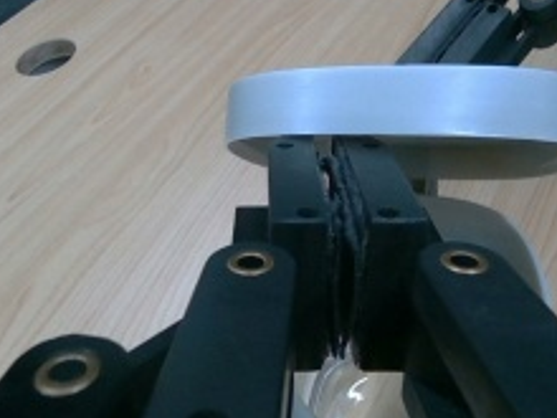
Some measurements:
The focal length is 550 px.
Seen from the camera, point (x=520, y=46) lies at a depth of 15.1cm.
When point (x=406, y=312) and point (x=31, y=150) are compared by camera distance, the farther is point (x=31, y=150).
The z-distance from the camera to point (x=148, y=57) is 41.5cm.
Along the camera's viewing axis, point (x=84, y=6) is 48.3cm out.
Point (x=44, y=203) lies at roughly 33.1cm from the camera.
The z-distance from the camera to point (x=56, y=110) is 39.0cm.
